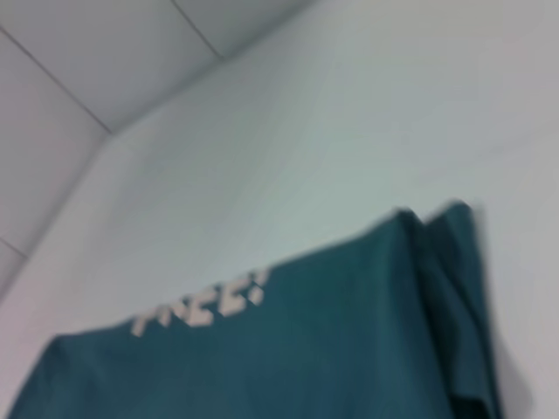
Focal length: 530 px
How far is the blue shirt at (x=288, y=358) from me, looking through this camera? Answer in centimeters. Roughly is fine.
37 centimeters.
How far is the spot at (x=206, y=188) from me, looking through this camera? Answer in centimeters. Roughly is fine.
Its depth is about 68 centimeters.
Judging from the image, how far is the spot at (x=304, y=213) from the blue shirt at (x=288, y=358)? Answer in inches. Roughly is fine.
That's roughly 6 inches.
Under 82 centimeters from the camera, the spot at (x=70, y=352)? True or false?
True
